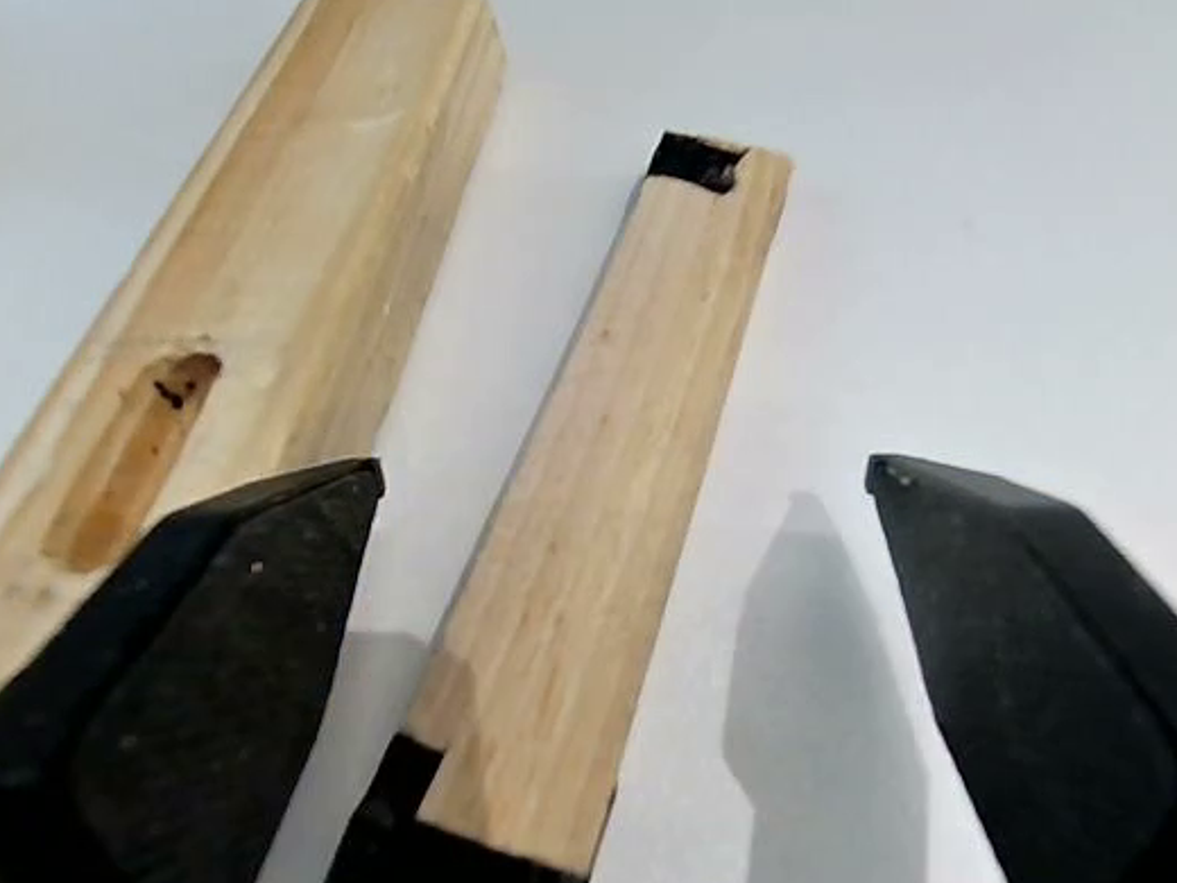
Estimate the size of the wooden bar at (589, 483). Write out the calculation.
True span ≈ 12.0 cm
Opposite edges: (486, 843), (688, 141)
Span in the image = √((688 − 486)² + (843 − 141)²) = 730 px
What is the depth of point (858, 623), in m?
0.109
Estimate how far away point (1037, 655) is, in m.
0.064
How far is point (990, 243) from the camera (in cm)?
14.2
